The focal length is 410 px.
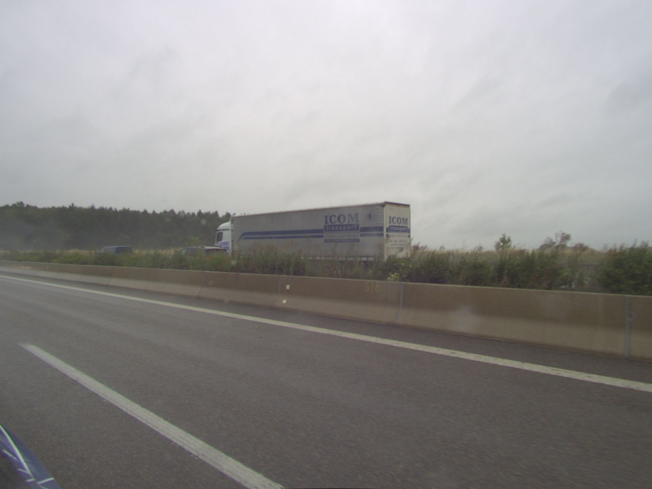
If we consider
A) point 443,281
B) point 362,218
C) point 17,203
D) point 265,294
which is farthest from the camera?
point 362,218

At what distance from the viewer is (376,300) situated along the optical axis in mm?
8035

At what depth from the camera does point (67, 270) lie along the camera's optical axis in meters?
20.9

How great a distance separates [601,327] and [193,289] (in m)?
10.5

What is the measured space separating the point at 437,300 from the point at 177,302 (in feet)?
25.2

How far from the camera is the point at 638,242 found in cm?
590

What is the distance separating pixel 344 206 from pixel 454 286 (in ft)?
53.7

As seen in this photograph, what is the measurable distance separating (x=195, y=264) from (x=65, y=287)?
7840mm

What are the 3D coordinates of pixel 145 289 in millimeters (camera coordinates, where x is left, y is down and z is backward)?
(6350, 1552, -14489)

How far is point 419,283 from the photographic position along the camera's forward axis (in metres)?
7.41

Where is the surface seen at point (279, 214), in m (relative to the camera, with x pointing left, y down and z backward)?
(3.05, -1.89, -26.87)

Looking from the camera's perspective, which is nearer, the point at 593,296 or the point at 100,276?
the point at 593,296

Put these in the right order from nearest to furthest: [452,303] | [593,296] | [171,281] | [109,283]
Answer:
[593,296]
[452,303]
[171,281]
[109,283]

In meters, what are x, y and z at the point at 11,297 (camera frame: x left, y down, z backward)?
(10.38, 1.71, -13.67)

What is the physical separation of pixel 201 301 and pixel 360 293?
550cm

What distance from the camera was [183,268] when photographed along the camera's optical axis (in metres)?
15.2

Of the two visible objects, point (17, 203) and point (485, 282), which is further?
point (485, 282)

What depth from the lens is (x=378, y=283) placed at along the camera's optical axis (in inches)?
316

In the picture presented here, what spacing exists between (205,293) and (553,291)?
30.1 feet

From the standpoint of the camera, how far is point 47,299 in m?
12.5

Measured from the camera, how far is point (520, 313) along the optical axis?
6.20 metres

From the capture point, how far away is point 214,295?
11740 mm
